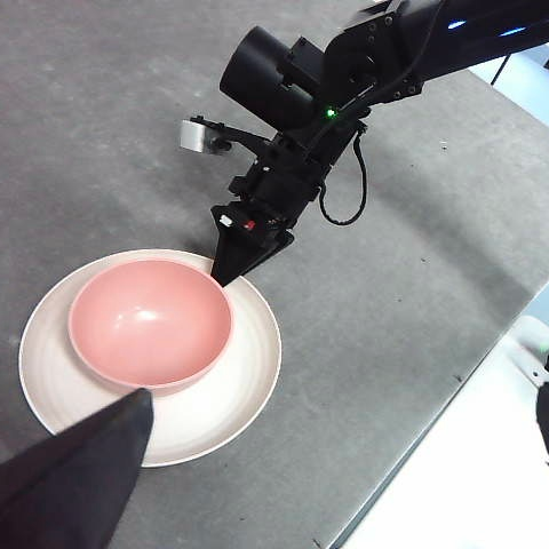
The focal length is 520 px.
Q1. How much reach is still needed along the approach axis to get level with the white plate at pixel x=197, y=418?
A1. 254 mm

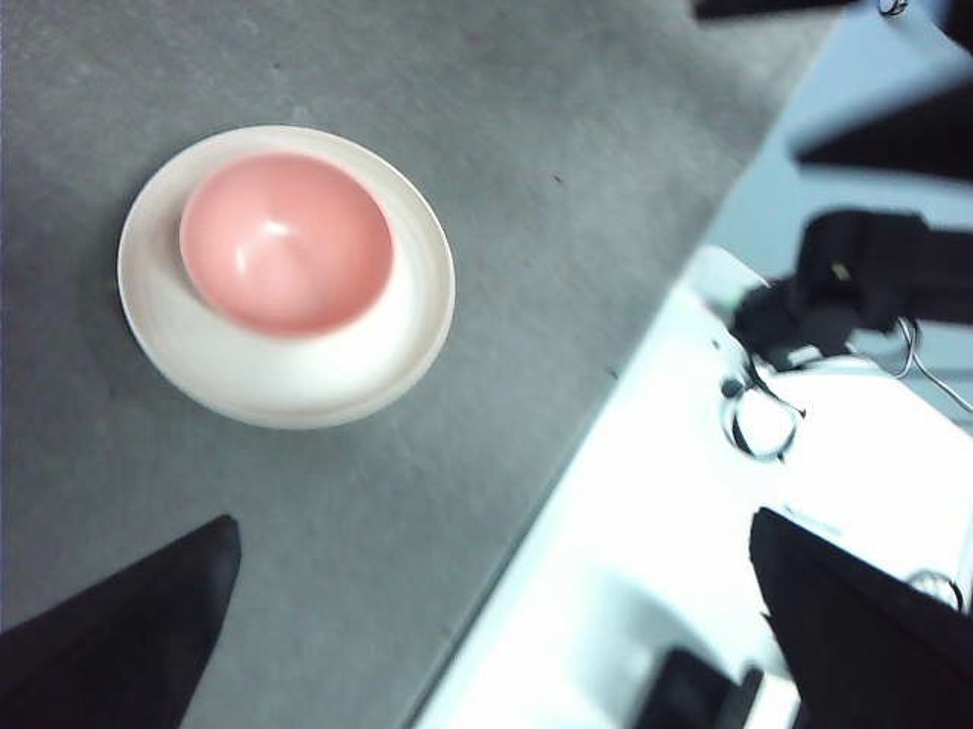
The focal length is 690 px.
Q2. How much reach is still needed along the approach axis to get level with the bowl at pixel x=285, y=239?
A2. 353 mm

